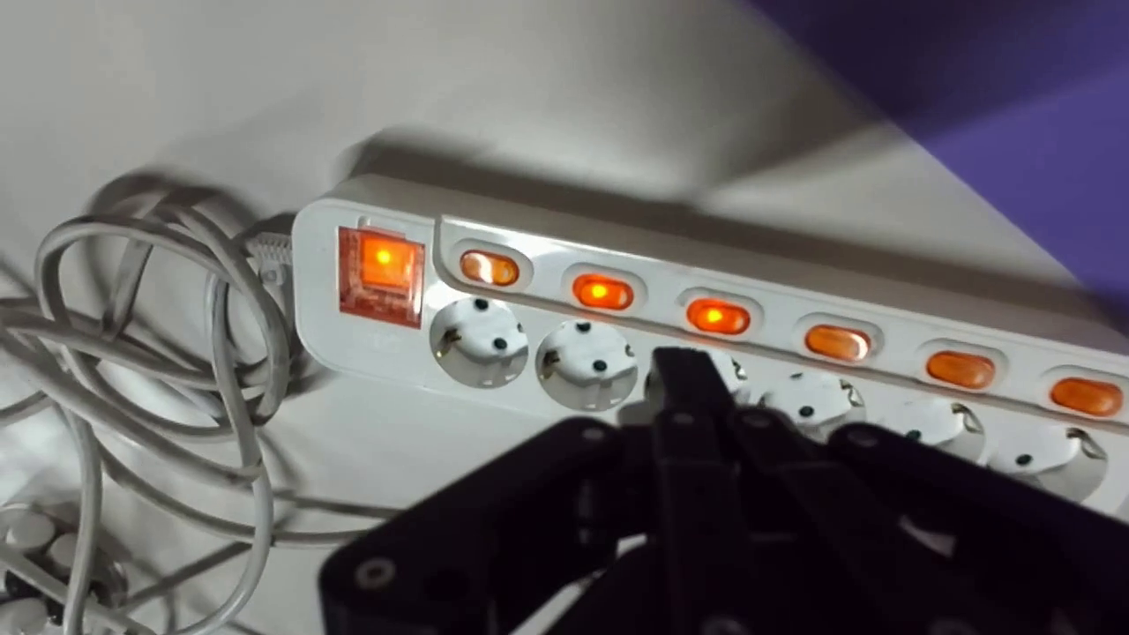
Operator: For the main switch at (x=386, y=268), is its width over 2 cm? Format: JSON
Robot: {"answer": true}
